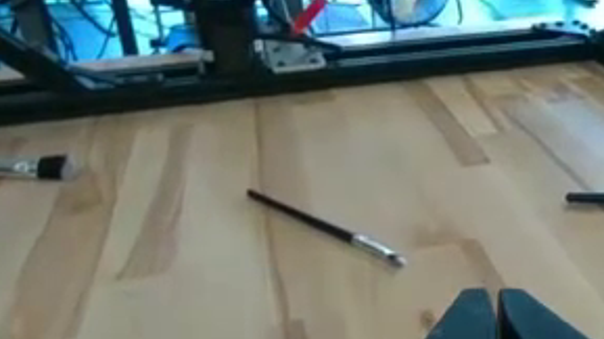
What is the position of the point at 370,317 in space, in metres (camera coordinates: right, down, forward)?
(0.035, 0.075, 0.344)

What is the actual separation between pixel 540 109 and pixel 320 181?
215 millimetres

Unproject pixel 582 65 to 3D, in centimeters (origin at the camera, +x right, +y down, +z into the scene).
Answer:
(28.4, -10.7, 66.0)

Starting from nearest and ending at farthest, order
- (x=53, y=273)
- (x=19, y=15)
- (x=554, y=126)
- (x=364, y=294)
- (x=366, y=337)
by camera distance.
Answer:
(x=366, y=337) → (x=364, y=294) → (x=53, y=273) → (x=554, y=126) → (x=19, y=15)

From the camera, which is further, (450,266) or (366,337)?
(450,266)

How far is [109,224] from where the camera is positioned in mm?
464

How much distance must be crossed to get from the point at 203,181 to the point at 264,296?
155 millimetres

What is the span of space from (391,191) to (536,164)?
109 millimetres

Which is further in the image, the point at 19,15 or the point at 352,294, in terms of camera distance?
the point at 19,15

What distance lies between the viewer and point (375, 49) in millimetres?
709

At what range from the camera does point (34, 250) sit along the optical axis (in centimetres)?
44.7

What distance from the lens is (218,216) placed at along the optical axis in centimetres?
45.9

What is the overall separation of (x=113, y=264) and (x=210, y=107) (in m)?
0.255

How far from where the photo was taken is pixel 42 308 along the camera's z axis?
387mm

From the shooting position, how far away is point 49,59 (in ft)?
2.110

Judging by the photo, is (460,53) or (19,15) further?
(19,15)

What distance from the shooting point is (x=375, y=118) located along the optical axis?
1.914 ft

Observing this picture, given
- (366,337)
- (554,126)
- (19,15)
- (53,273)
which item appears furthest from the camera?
(19,15)

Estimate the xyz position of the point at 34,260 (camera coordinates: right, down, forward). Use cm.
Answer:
(-15.3, 5.4, 43.4)

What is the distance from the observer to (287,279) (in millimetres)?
383

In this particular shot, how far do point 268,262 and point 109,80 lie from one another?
32.8 centimetres

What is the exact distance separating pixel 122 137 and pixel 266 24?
0.596 feet

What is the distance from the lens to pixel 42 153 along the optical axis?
58.7 centimetres
